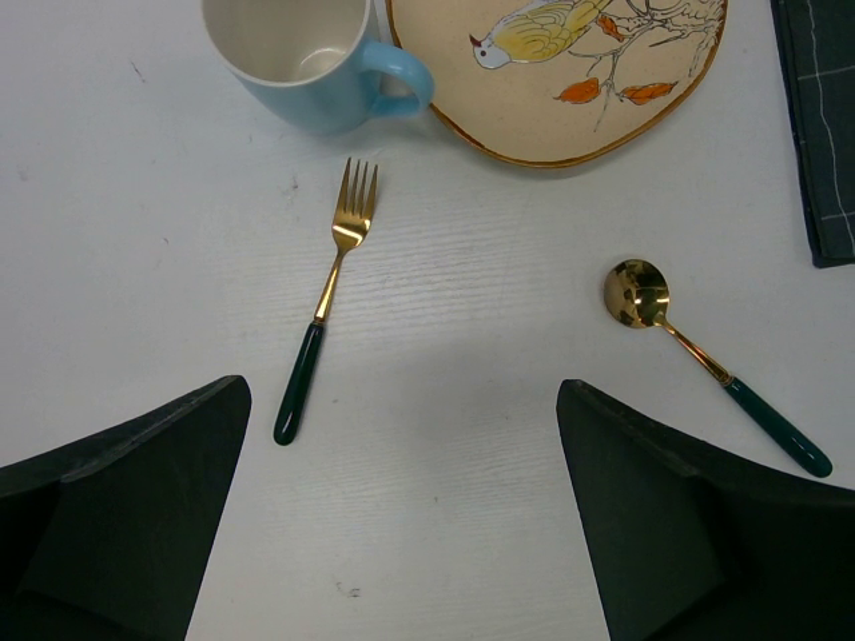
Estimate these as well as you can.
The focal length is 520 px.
**Question:** Which horizontal direction in the image must a gripper holding the spoon located at column 636, row 287 go to deliver it to the mug located at column 310, row 56, right or left?
**Answer:** left

**Question:** Scanning the photo bottom row first and moving up, which gets encountered earlier, the spoon located at column 636, row 287 or the dark handle located at column 776, row 426?
**Answer:** the dark handle

**Question:** Pulling a blind down over this picture from the top, which disappears first: the gold fork located at column 354, row 210 or the dark handle located at column 776, row 426?
**Answer:** the gold fork

**Question:** In the camera's view, which way would the gold fork located at column 354, row 210 need to slide to line up with the dark handle located at column 776, row 426: left or right?
**Answer:** right

**Question:** If you had to nudge the mug located at column 310, row 56 into the gripper's reach, which direction, left or right, in the camera frame would you nudge it?
**Answer:** right

**Question:** If the spoon located at column 636, row 287 were pushed toward the right edge of the photo, would it get horizontally farther from the gold fork located at column 354, row 210?
**Answer:** yes

